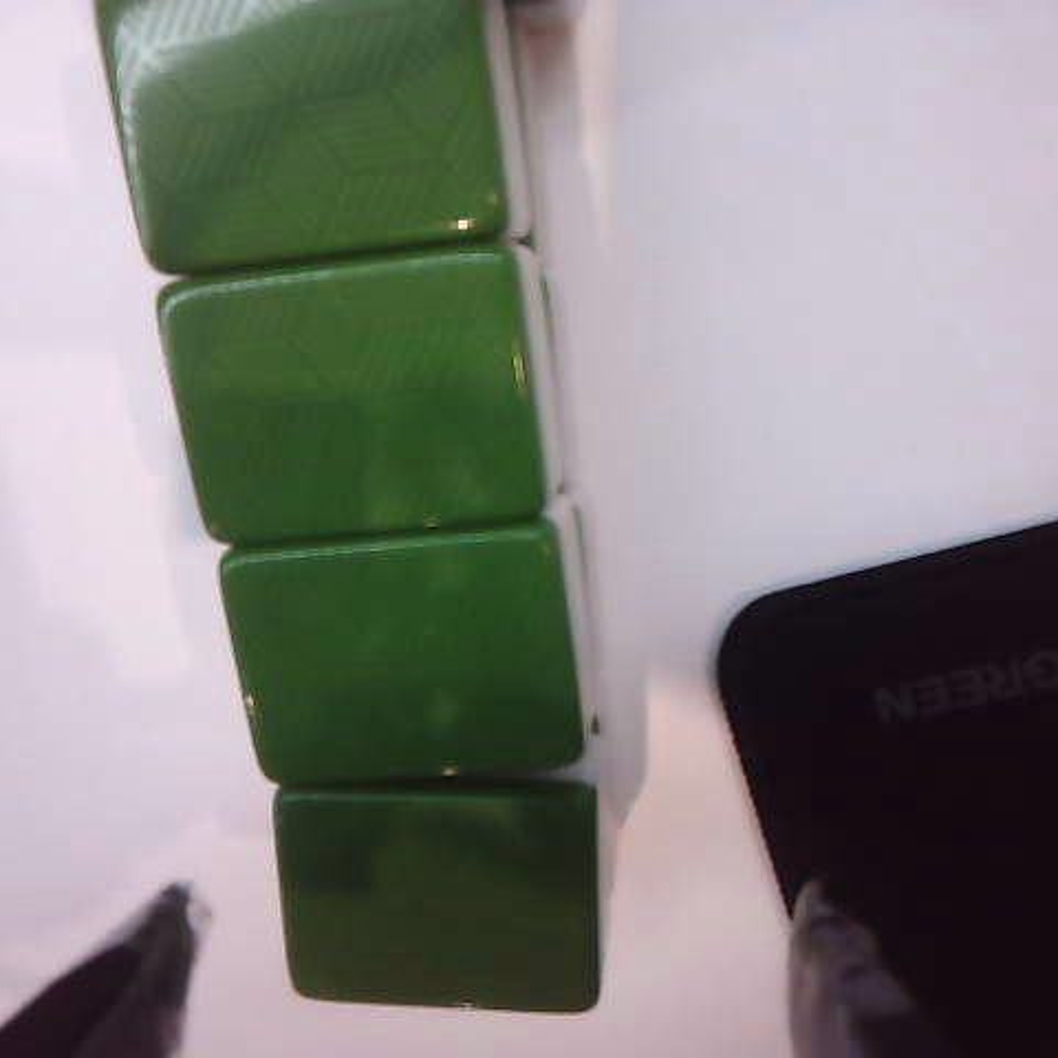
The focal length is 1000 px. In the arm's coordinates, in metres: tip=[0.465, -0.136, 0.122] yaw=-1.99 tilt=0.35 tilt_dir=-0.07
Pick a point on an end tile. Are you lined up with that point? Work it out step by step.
End tile: pixel (437, 893)
Spot straight below the gripper: (544, 783)
Gap right in the picture: about -0.015 m
Gap up in the picture: about -0.016 m
Picture right, in the arm's axes = (cos(yaw), sin(yaw)) = (cos(-1.99), sin(-1.99)) = (-0.407, -0.913)
Picture up, in the arm's axes = (-sin(yaw), cos(yaw)) = (0.913, -0.407)
Move = gap right * picture right + gap up * picture up = -0.015 * (-0.407, -0.913) + (-0.016) * (0.913, -0.407) = (-0.009, 0.020) m
Target = tip + move = (0.465, -0.136) + (-0.009, 0.020) = (0.456, -0.116) m
Distance to move = sqrt((-0.009)^2 + 0.020^2) = 0.022 m
Lined up (within 0.02 m)? 0.022 >= 0.02, so no
